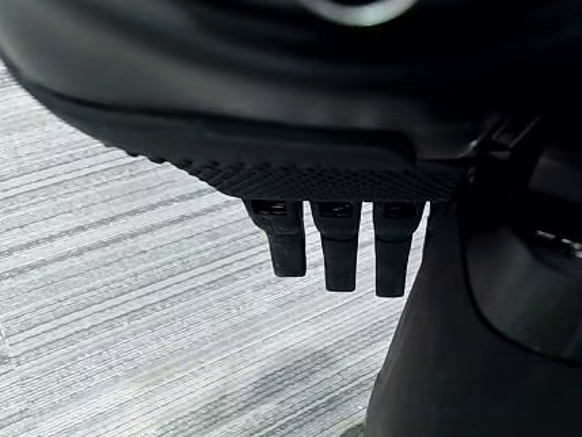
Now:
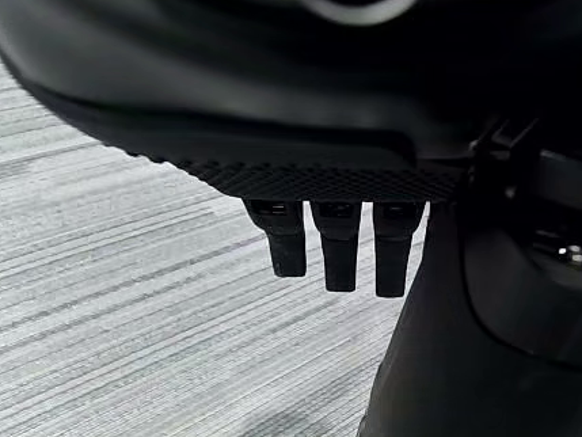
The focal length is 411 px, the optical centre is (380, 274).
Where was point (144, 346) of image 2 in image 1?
[182, 271]
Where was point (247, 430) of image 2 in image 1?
[283, 366]
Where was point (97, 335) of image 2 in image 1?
[134, 256]
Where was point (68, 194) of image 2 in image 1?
hidden
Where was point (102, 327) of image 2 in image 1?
[140, 247]
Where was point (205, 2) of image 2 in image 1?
on the gripper
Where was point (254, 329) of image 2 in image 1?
hidden
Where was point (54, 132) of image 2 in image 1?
hidden
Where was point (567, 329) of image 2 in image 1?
on the gripper
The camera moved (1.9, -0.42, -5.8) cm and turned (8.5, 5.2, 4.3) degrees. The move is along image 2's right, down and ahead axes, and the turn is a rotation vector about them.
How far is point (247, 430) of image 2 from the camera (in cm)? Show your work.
Match in image 1: (283, 366)
Lens distortion: small
With the camera's turn undone = (283, 366) rotated by (-8.5, -5.2, -4.3) degrees = (247, 445)
Shift in y = 445 - 430 = 15 px
Pixels from centre = 445 - 274 = 171 px
Depth = (focal length * move down - pixels from centre * move ahead) / shift = (411 * (-0.42) - 171 * (-5.8)) / 15 = (-172.62 - (-991.8)) / 15 = 819.18 / 15 = 54.6 cm
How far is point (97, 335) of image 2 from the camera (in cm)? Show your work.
Match in image 1: (134, 256)
Lens distortion: small
With the camera's turn undone = (134, 256) rotated by (-8.5, -5.2, -4.3) degrees = (80, 339)
Shift in x = 80 - 97 = -17 px
Pixels from centre = 80 - 380 = -300 px
Depth = (focal length * move right - pixels from centre * move ahead) / shift = (411 * 1.9 - (-300) * (-5.8)) / (-17) = (780.9 - 1740) / (-17) = -959.1 / (-17) = 56.4 cm
